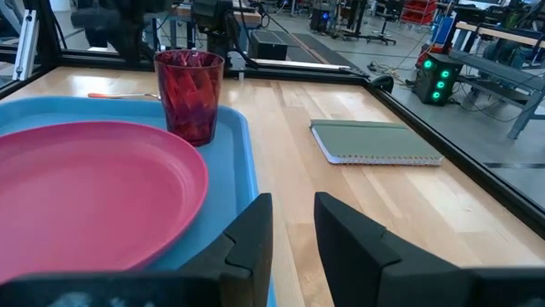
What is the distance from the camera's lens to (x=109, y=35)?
1.385ft

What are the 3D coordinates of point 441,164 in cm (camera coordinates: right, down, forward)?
(25.6, 1.7, 45.2)

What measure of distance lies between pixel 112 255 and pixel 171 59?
0.261 m

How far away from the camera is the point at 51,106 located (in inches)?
17.49

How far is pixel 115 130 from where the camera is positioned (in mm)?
367

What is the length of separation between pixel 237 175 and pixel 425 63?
3687 millimetres

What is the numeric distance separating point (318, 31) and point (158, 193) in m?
5.427

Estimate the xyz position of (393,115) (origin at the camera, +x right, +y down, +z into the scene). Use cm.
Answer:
(24.9, -7.7, 61.6)

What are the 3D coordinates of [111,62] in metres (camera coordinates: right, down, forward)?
(-0.365, -0.205, 0.665)

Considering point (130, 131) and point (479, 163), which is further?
point (479, 163)

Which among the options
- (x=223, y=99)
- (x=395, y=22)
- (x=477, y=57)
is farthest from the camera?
(x=395, y=22)

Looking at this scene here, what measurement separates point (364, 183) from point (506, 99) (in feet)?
11.027

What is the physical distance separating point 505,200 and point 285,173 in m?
0.280

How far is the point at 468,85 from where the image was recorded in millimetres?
3605

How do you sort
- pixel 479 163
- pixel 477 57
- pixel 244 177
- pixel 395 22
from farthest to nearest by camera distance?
1. pixel 395 22
2. pixel 477 57
3. pixel 479 163
4. pixel 244 177

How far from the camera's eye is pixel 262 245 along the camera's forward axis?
6.7 cm

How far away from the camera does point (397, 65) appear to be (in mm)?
4266

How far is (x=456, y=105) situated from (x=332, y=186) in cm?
372.5

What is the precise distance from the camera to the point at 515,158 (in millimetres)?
2445

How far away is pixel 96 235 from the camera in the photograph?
25.5 centimetres

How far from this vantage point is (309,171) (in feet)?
1.304

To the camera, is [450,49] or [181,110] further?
[450,49]

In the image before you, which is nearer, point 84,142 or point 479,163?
point 84,142
